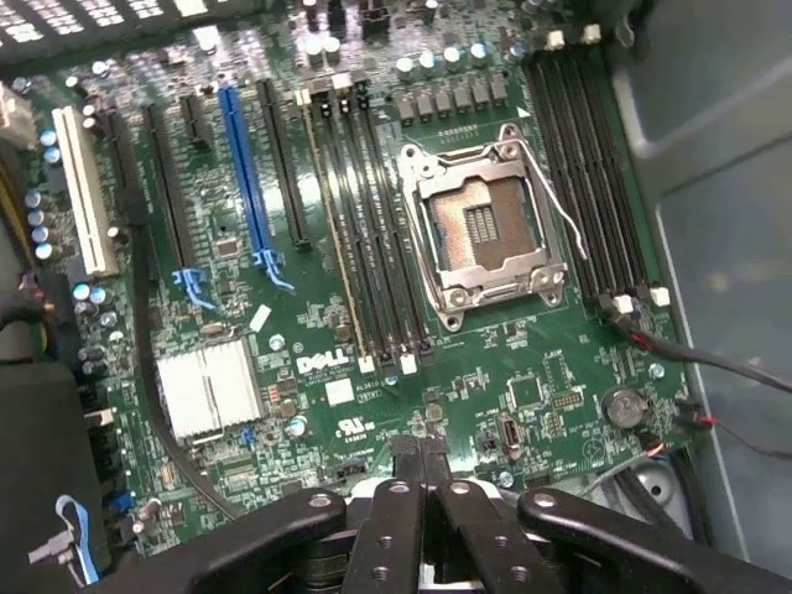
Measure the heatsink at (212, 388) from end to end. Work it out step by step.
True span: about 4.6 cm
Endpoints: (165, 400), (254, 379)
Apparent span = sqrt((254 - 165)^2 + (400 - 379)^2) = 91 px
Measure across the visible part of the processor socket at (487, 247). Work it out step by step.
True span: about 8.3 cm
Endpoints: (464, 150), (501, 301)
Apparent span = sqrt((501 - 464)^2 + (301 - 150)^2) = 155 px
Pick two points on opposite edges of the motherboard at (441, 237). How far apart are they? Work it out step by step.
True span: about 30.8 cm
Endpoints: (80, 324), (637, 191)
Apparent span = sqrt((637 - 80)^2 + (324 - 191)^2) = 573 px
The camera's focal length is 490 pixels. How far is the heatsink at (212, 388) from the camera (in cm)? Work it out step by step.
Depth = focal length * true span / apparent span = 490 * 4.6 / 91 = 24.8 cm
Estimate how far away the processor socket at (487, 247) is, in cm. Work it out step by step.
Depth = focal length * true span / apparent span = 490 * 8.3 / 155 = 26.2 cm
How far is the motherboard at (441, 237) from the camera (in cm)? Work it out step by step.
Depth = focal length * true span / apparent span = 490 * 30.8 / 573 = 26.3 cm
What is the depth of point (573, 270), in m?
0.265
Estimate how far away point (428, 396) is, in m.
0.257
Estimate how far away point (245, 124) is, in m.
0.260
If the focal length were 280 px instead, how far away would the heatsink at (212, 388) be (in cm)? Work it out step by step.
Depth = focal length * true span / apparent span = 280 * 4.6 / 91 = 14.2 cm
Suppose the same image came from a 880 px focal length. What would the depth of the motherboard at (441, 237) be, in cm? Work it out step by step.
Depth = focal length * true span / apparent span = 880 * 30.8 / 573 = 47.3 cm
